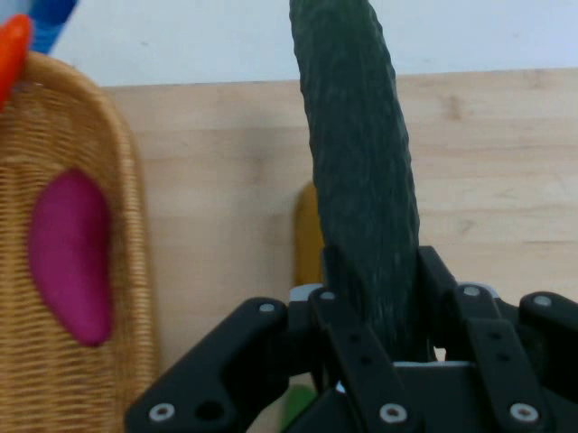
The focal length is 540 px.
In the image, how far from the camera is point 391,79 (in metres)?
0.194

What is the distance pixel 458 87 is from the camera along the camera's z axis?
1.362ft

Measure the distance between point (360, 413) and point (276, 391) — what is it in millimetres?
54

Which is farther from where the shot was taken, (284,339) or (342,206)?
(342,206)

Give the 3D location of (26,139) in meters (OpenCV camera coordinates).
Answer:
(-0.183, -0.053, 0.384)

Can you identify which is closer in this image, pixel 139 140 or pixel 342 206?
pixel 342 206

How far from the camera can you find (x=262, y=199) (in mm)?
384

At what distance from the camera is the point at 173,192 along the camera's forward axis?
0.394 m

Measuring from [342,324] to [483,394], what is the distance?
1.35 inches

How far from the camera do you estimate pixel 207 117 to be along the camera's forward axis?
423 millimetres

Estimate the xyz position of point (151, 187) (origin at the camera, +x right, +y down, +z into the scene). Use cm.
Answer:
(-10.0, -2.1, 39.7)

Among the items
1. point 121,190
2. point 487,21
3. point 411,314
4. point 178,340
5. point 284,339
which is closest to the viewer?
point 284,339

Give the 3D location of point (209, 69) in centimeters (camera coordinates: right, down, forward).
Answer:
(-6.5, -11.9, 44.7)

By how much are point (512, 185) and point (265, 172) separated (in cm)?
17.0

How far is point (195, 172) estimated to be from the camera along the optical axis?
400 millimetres

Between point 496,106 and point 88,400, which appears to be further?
point 496,106

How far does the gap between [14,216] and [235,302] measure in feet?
0.551

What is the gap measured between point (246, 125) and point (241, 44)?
0.084 meters

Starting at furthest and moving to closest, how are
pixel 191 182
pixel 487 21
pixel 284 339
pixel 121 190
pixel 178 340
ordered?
pixel 487 21
pixel 191 182
pixel 178 340
pixel 121 190
pixel 284 339

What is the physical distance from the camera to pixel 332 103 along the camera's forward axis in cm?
18.9

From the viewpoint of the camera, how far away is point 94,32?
18.77 inches

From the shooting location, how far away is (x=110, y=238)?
351 millimetres

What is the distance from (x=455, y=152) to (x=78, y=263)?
0.261 meters
